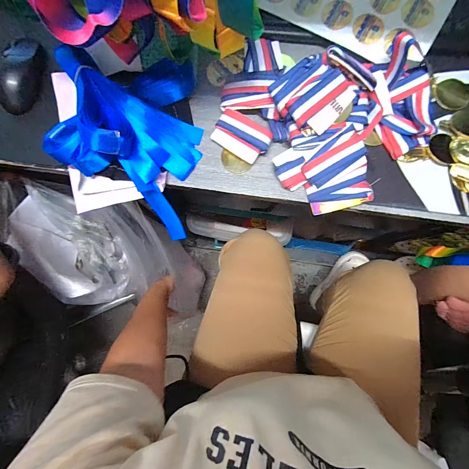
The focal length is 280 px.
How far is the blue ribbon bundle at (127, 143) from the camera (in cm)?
36.4
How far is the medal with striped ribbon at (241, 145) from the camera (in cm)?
36.9
